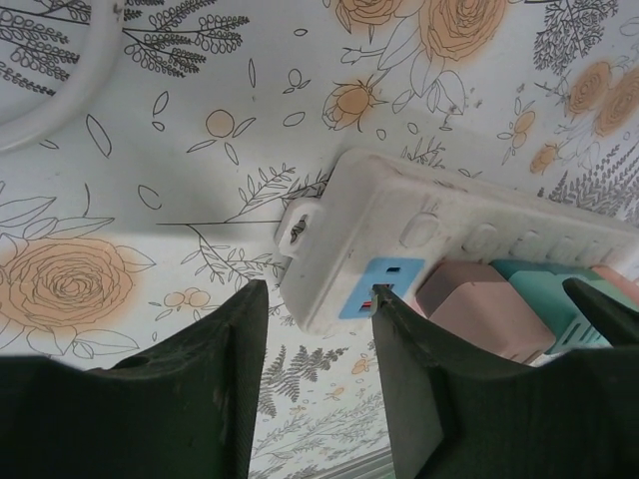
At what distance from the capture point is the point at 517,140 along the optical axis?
0.654 ft

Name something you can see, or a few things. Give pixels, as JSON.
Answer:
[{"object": "white cable", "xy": [88, 84]}]

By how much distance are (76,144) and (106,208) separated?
0.02 metres

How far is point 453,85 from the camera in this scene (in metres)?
0.16

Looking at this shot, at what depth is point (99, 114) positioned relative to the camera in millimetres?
108

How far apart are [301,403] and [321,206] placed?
16.9 centimetres

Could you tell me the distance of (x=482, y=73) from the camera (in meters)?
0.16

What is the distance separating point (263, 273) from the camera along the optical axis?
17.5cm

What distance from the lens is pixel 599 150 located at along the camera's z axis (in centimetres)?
24.2

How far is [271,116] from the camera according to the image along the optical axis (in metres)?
0.13

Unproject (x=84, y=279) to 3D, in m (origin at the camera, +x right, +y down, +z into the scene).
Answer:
(-0.081, 0.014, 0.137)

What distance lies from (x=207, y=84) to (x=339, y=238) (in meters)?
0.07

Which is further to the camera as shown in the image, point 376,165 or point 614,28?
point 614,28

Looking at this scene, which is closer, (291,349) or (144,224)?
(144,224)

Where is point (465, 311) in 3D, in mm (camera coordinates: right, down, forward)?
(62, 30, 161)

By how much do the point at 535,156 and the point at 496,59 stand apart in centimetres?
7.8

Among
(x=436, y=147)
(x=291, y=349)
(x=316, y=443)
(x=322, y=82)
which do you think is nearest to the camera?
(x=322, y=82)

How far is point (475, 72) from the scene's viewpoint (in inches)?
6.28
